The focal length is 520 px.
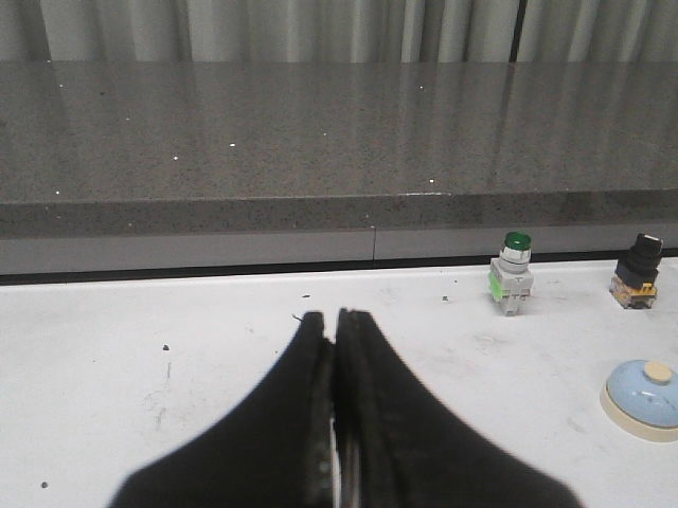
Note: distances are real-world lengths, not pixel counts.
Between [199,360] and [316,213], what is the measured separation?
0.18 metres

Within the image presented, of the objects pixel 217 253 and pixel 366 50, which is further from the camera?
pixel 366 50

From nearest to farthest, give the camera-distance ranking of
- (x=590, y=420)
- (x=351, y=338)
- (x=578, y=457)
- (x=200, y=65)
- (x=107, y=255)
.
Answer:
(x=351, y=338) < (x=578, y=457) < (x=590, y=420) < (x=107, y=255) < (x=200, y=65)

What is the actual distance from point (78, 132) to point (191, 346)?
373 mm

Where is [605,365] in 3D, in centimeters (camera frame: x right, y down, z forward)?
(23.4, 11.9, 46.1)

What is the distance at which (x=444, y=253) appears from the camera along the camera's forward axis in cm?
59.2

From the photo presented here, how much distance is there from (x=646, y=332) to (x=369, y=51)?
31.74 inches

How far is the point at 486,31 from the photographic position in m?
1.11

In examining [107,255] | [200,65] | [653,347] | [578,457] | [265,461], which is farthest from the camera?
[200,65]

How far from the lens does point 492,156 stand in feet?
2.10

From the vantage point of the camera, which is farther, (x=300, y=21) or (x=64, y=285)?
(x=300, y=21)

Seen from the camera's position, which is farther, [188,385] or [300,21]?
[300,21]

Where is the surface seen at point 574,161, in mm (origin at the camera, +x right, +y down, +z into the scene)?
(282, -83, 629)

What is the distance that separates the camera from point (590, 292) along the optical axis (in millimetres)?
555

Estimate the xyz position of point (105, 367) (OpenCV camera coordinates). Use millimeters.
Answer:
(-201, 118, 449)

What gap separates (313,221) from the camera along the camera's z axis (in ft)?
1.80

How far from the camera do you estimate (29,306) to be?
51.9 centimetres

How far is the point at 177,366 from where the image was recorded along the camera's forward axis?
453 millimetres

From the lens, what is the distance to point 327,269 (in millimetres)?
589

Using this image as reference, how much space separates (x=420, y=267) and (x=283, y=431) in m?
0.54

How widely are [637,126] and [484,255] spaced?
344 mm

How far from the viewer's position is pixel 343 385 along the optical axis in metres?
0.10

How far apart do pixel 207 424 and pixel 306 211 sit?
0.755ft
